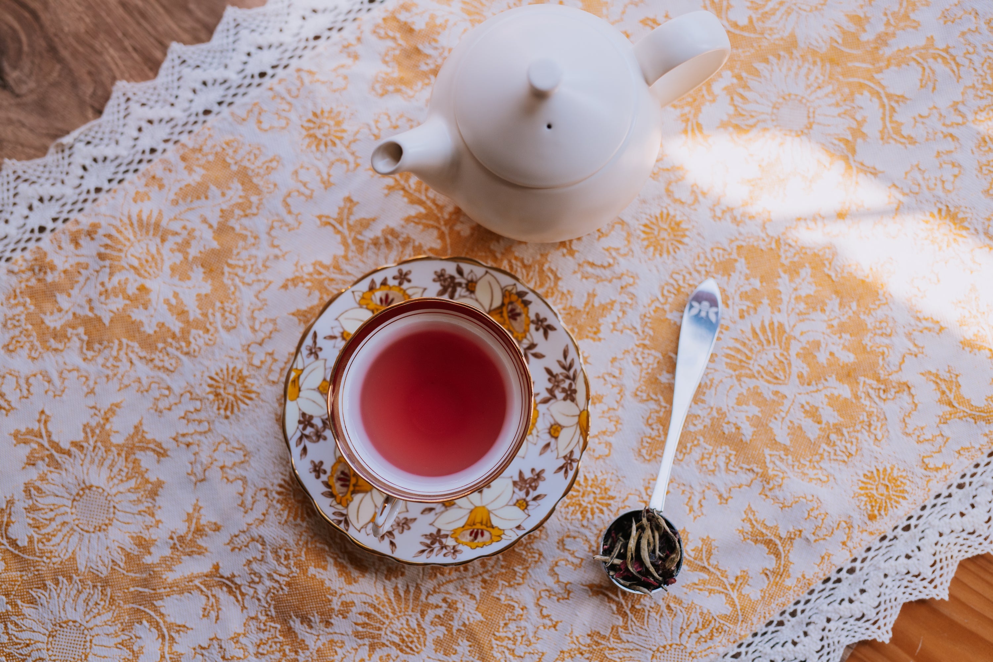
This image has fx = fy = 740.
Of the tea scoop @ (647, 528) and the teapot lid @ (544, 96), the one nearer the lens is the teapot lid.
The real width of the floral saucer @ (474, 510) is roughly fourteen centimetres.
Judging from the image, the tea scoop @ (647, 528) is about fifteen centimetres long.
